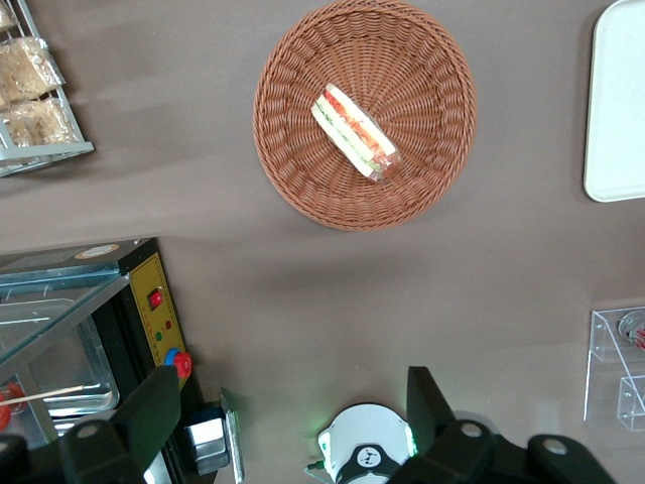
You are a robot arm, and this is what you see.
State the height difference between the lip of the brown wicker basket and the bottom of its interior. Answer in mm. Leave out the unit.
44
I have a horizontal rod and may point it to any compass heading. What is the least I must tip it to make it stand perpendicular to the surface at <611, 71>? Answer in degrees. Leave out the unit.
90
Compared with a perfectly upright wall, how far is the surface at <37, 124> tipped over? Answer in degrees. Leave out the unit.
86
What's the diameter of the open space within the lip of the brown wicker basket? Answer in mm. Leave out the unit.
276
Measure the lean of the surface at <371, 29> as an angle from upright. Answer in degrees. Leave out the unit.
28
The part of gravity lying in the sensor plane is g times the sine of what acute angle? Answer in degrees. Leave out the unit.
18
